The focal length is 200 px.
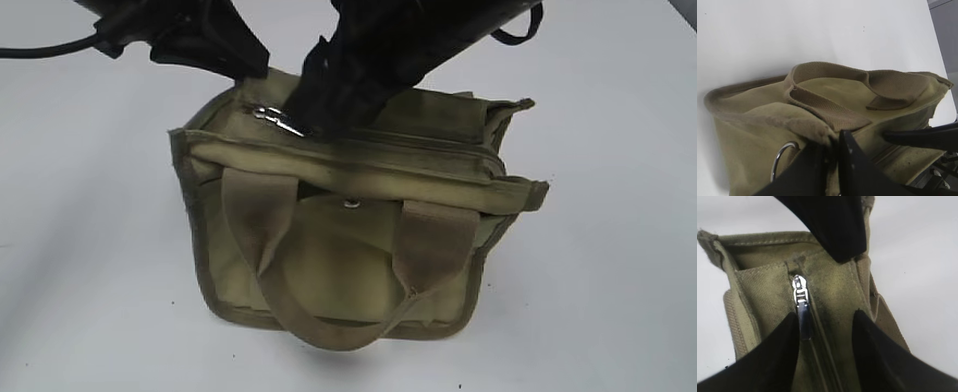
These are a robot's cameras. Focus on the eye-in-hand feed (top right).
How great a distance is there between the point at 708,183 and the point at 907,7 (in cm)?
57.1

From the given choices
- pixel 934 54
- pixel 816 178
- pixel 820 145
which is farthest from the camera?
pixel 934 54

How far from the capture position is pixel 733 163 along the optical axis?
25.4cm

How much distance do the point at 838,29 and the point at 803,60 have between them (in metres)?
0.107

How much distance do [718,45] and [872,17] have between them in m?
0.326

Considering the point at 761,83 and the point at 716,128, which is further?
the point at 761,83

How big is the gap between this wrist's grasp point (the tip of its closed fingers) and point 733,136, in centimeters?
18.0

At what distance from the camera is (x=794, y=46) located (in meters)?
0.344

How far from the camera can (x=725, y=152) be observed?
256mm

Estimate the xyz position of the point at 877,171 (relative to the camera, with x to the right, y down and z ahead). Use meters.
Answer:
(0.019, 0.030, 0.076)

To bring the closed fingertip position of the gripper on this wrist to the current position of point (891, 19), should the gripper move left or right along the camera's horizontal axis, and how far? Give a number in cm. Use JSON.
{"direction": "right", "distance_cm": 15.4}

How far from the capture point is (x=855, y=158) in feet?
0.280

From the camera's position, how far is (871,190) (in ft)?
0.208

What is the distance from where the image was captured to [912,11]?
0.549 m

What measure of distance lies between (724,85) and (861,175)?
0.859 feet

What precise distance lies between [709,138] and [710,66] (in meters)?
0.095

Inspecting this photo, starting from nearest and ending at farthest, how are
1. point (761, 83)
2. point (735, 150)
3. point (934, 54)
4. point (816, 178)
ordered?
point (816, 178)
point (735, 150)
point (761, 83)
point (934, 54)

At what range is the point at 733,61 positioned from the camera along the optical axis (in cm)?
28.8

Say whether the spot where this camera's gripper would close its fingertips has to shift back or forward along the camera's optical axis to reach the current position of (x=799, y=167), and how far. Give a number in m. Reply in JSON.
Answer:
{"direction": "back", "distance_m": 0.042}

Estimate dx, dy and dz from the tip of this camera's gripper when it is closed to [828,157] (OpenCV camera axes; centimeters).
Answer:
(-0.2, -0.3, -2.2)

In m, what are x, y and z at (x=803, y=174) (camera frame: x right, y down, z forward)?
(-0.009, 0.030, 0.073)

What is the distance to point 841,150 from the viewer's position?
0.097 metres

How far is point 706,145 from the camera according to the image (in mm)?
264

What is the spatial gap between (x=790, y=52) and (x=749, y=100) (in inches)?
4.48

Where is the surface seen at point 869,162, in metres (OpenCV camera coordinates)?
(0.017, 0.029, 0.083)

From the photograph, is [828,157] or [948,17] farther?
[948,17]
